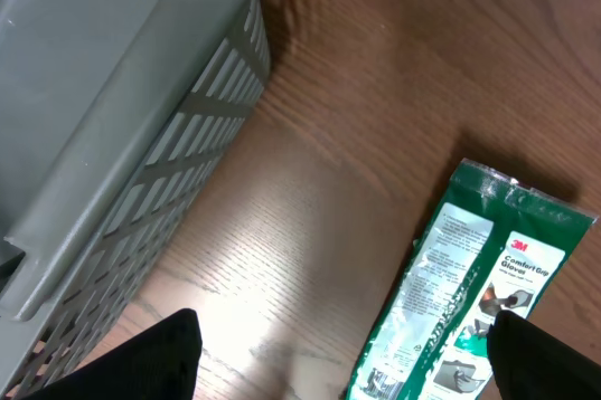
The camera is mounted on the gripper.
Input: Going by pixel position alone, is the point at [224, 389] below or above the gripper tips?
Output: below
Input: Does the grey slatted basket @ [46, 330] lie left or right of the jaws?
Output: left
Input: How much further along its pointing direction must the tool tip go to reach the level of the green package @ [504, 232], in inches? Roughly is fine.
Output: around 9 inches
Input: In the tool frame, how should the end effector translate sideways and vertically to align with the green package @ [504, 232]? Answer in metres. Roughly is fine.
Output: right by 0.15 metres and down by 0.10 metres
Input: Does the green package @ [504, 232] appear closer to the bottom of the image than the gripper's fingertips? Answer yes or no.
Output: no
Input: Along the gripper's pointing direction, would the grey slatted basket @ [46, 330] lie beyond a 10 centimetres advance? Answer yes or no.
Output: no
